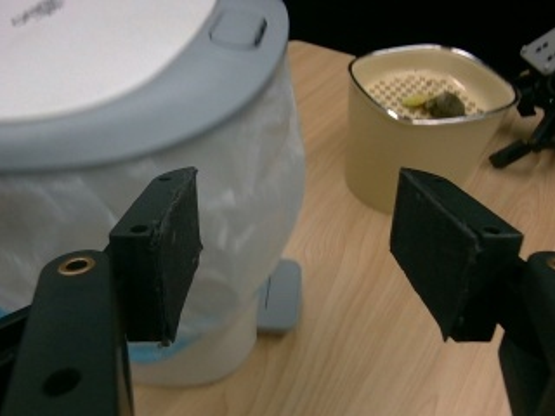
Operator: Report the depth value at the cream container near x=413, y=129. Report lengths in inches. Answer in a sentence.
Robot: Measured from the camera, the cream container near x=413, y=129 is 13.1 in away.
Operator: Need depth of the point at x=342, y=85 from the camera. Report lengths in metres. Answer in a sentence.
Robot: From the lens, the point at x=342, y=85 is about 0.627 m away.
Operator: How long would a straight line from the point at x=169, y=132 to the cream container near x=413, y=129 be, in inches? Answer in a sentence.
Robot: Taking depth into account, the point at x=169, y=132 and the cream container near x=413, y=129 are 10.5 in apart.
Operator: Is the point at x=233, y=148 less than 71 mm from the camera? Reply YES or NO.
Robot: NO.
